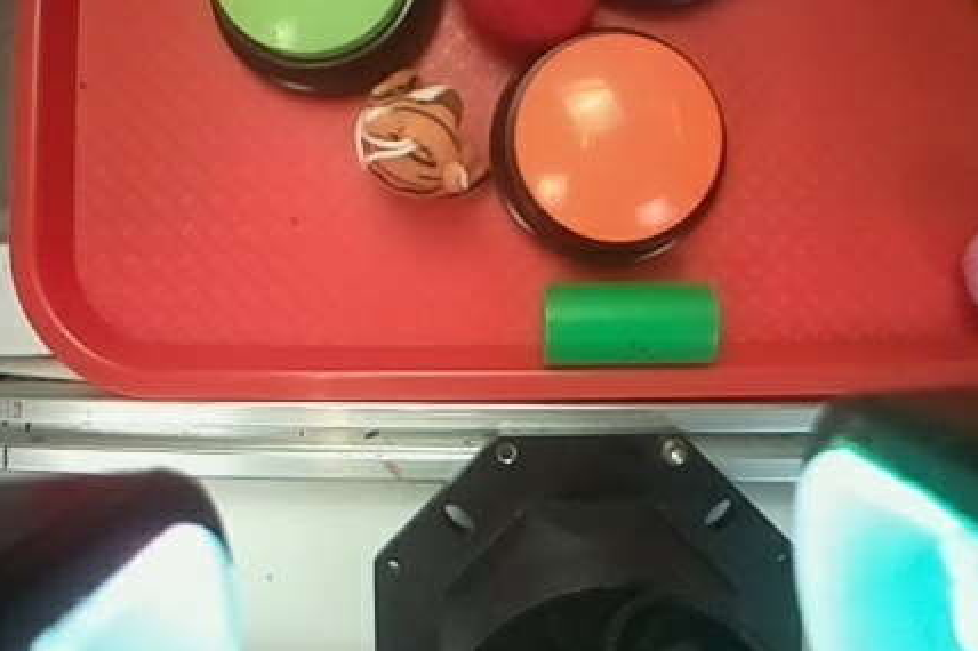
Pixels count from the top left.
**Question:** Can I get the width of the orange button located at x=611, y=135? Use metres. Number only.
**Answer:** 0.072

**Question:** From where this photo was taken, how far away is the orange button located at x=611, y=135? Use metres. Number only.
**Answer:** 0.255

